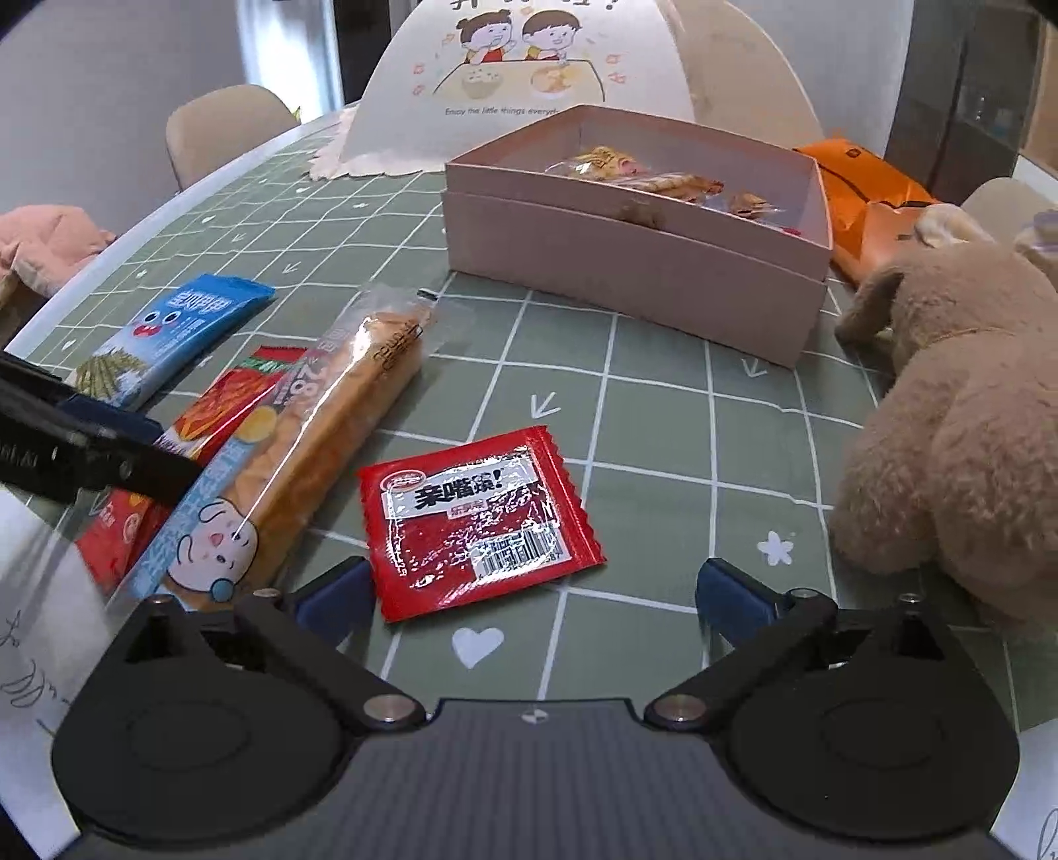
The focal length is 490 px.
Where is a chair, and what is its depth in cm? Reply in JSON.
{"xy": [219, 126], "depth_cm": 76.5}
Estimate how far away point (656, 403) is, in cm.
19.9
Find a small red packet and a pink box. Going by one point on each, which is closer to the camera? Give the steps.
Small red packet: pixel (477, 523), depth ≈ 15.5 cm
Pink box: pixel (629, 265), depth ≈ 21.9 cm
Depths: 15.5 < 21.9
Closer to the camera: small red packet
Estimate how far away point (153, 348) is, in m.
0.210
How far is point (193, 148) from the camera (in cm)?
72.1
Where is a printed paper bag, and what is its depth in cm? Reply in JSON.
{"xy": [529, 67], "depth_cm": 35.5}
